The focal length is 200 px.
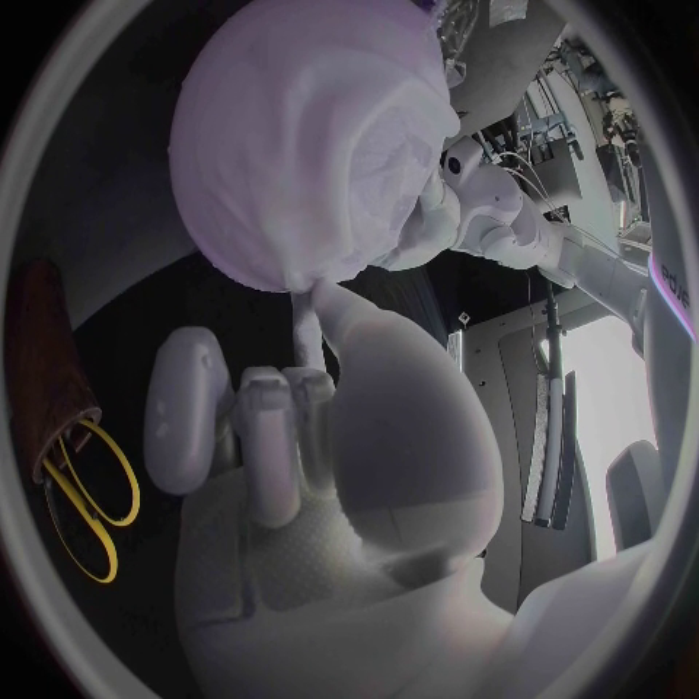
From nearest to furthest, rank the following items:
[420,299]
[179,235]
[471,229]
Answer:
[179,235] < [471,229] < [420,299]

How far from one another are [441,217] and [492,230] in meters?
0.096

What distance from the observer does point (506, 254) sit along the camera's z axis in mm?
215

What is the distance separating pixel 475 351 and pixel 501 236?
231.6cm

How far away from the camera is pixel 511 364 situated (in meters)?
1.573

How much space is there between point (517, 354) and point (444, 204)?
2242 mm

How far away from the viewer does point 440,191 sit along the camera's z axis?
0.513 feet

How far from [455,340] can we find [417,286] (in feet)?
3.419

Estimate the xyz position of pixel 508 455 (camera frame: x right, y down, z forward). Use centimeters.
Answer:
(123.9, 64.3, 108.2)

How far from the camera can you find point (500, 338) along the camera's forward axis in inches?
75.06

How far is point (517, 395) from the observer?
133.2cm

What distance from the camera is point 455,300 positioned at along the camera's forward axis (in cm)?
240.4

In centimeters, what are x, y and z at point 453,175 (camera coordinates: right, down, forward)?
(13.5, -17.1, 18.5)

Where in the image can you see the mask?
[326,139]

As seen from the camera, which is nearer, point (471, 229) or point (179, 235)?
point (179, 235)

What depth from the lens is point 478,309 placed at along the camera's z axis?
230.1 cm

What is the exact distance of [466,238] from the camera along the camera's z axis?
241 millimetres

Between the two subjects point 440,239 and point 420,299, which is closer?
point 440,239
